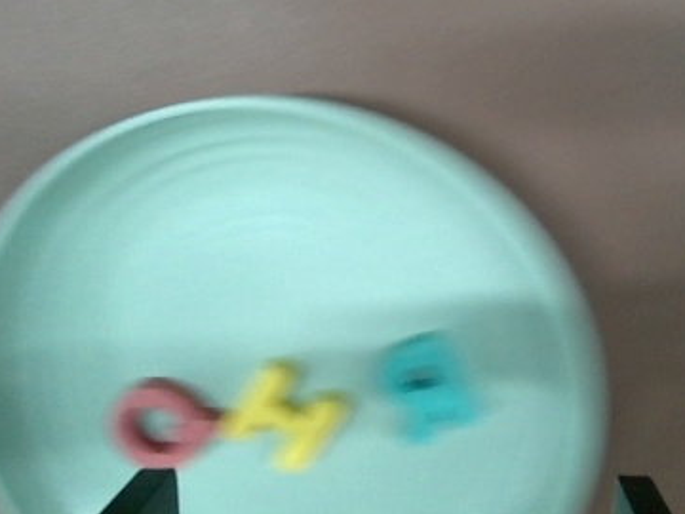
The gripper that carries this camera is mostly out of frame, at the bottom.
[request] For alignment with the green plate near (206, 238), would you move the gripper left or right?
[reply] left
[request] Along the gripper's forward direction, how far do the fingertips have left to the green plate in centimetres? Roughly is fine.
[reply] 8
